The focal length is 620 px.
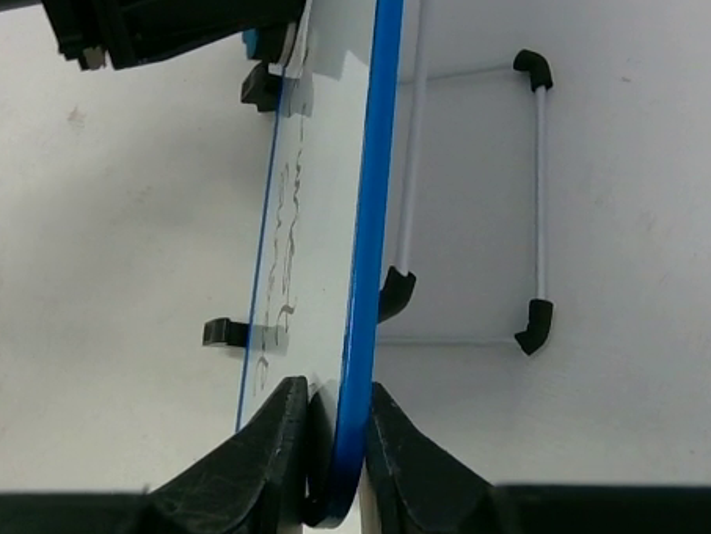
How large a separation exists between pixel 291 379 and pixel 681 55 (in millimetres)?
276

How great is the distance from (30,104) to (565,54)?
0.37 meters

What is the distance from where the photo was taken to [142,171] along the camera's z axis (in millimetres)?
402

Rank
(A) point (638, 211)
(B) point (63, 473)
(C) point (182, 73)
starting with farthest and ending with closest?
(C) point (182, 73), (B) point (63, 473), (A) point (638, 211)

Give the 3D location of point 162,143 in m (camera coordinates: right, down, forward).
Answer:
(-0.126, -0.080, 0.403)

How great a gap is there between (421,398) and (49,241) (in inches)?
10.84

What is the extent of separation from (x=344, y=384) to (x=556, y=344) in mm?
197

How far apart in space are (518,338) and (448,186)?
0.291 feet

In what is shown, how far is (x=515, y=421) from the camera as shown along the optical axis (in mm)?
285

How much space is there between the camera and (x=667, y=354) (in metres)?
0.27

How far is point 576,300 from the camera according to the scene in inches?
11.48

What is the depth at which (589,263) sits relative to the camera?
0.968 feet

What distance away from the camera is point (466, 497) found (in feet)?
0.25

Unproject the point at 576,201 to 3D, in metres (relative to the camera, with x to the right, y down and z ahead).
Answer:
(0.107, -0.031, 0.306)

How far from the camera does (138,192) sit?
39.8cm

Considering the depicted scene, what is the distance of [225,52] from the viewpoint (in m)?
0.41

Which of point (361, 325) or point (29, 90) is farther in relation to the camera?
point (29, 90)

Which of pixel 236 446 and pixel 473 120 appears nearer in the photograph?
pixel 236 446

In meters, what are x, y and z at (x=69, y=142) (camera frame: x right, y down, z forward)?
(-0.201, -0.088, 0.431)

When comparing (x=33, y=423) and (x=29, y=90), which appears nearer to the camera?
(x=33, y=423)

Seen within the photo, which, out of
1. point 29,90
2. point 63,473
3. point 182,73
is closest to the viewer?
point 63,473

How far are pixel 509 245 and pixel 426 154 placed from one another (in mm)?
69

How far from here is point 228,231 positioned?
1.201 ft
